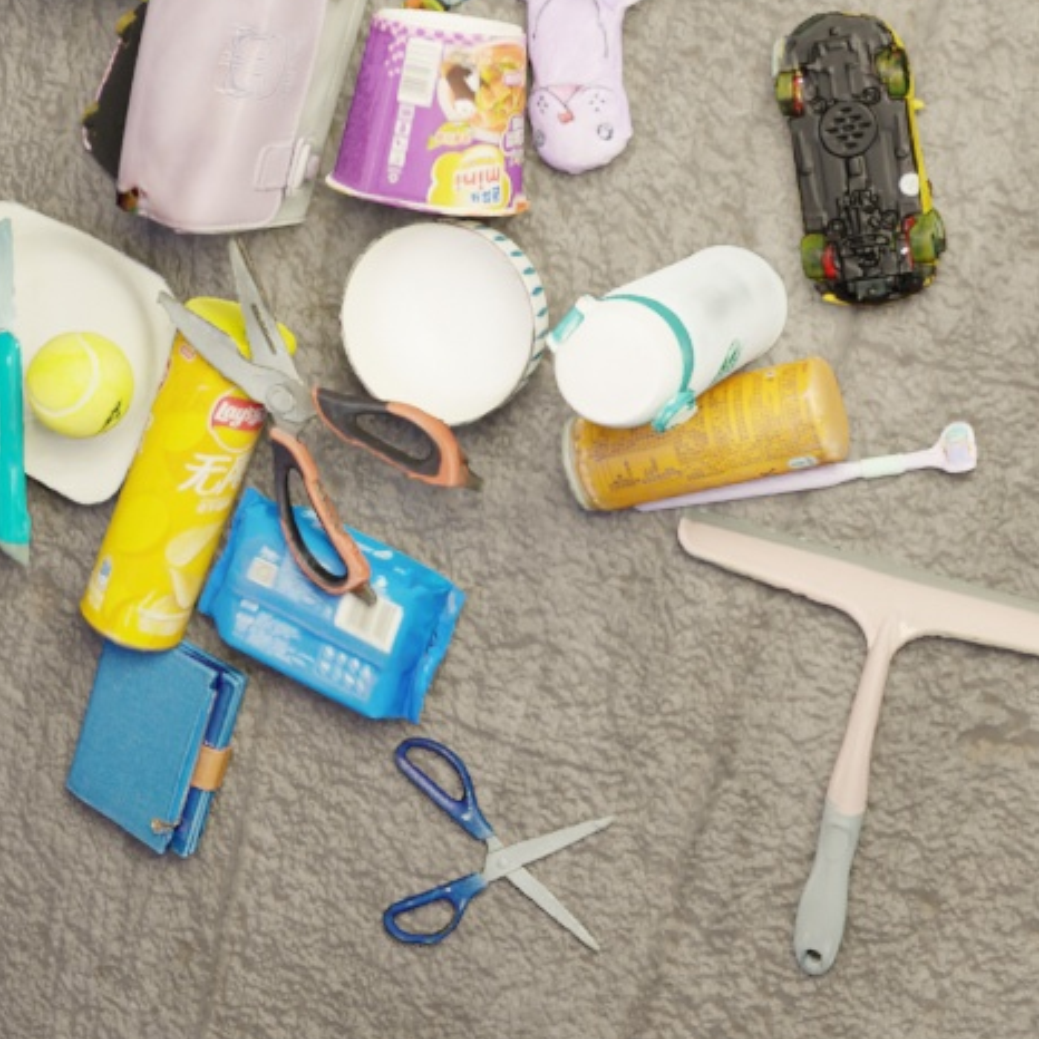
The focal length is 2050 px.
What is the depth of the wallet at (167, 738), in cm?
131.1
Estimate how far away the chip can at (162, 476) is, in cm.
124.9
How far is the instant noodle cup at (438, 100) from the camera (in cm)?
111.4
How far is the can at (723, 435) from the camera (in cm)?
110.9
